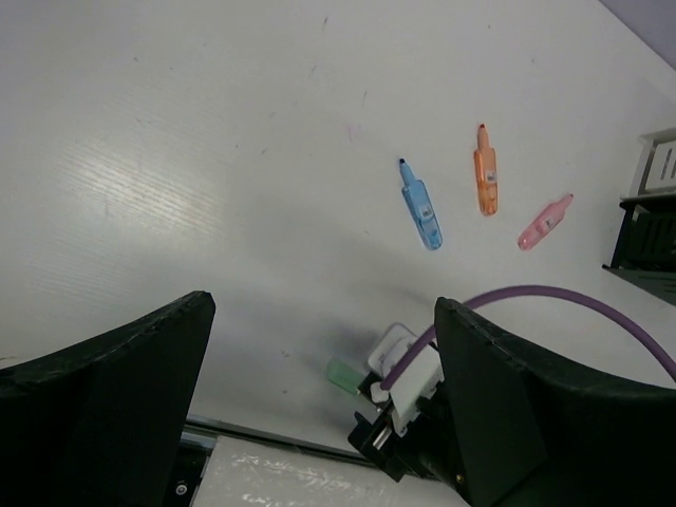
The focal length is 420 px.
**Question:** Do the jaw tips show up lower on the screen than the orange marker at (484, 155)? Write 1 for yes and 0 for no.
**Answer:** 1.

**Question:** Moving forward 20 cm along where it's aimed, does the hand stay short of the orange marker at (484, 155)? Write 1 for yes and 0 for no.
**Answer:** 1

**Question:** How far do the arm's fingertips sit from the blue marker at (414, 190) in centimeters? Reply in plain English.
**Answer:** I estimate 35.6 cm.

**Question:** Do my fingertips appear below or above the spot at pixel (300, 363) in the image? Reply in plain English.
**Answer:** In the image, the fingertips are above the spot at pixel (300, 363).

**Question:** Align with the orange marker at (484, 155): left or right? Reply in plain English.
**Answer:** That's right.

